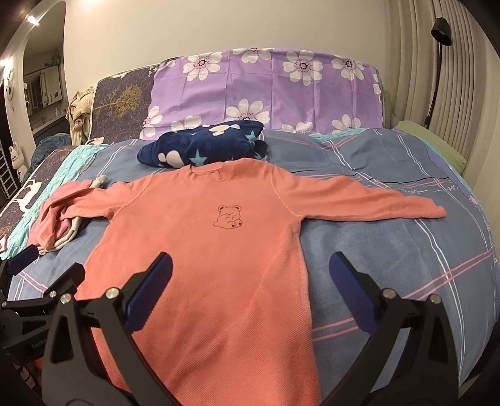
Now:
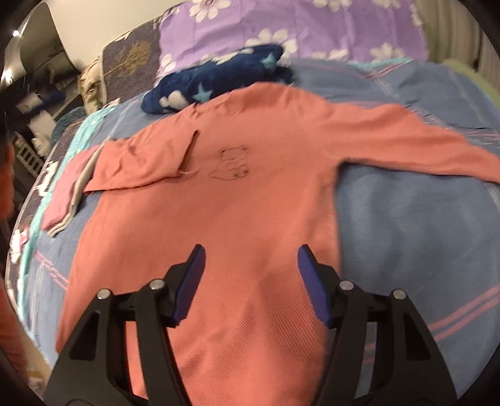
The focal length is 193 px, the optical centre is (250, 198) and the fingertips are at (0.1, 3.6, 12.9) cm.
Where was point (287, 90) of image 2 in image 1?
[266, 165]
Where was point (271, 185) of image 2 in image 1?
[258, 233]
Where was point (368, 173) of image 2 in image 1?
[321, 224]
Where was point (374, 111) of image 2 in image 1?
[327, 181]
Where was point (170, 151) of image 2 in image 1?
[173, 202]
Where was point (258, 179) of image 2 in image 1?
[249, 229]
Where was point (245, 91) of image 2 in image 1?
[234, 164]
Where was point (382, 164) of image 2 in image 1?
[330, 218]
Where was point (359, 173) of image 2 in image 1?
[315, 224]
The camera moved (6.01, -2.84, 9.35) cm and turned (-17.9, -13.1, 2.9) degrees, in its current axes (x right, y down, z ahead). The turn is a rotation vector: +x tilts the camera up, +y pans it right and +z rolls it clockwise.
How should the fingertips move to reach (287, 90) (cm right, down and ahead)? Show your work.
In image 1: (266, 165)
Lens distortion: too large to triangulate
Depth: about 27.4 cm
Right of the camera: about 6.2 cm
Down from the camera: about -17.6 cm
Offset = (right, down, depth) - fingertips = (6.2, -17.6, 27.4) - (0.1, 3.6, 12.9) = (6.1, -21.2, 14.5) cm
Between the fingers? no
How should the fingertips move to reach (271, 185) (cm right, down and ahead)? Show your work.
In image 1: (258, 233)
Lens distortion: small
Without the rotation = (258, 233) rotated by (17.9, 13.1, -2.9) degrees = (304, 170)
Shift in x = 304 - 271 = 33 px
Pixels from centre = 304 - 250 = 54 px
Depth = (focal length * move right - pixels from centre * move ahead) / shift = (193 * 6.01 - 54 * 9.35) / 33 = (1159.93 - 504.9) / 33 = 655.03 / 33 = 19.8 cm
Right of the camera = (x - centre x) * depth / focal length = (271 - 250) * 19.8 / 193 = 2.2 cm
Down from the camera = (y - centre y) * depth / focal length = (185 - 198) * 19.8 / 193 = -1.3 cm
Offset = (right, down, depth) - fingertips = (2.2, -1.3, 19.8) - (0.1, 3.6, 12.9) = (2.1, -4.9, 6.9) cm
Between the fingers? no
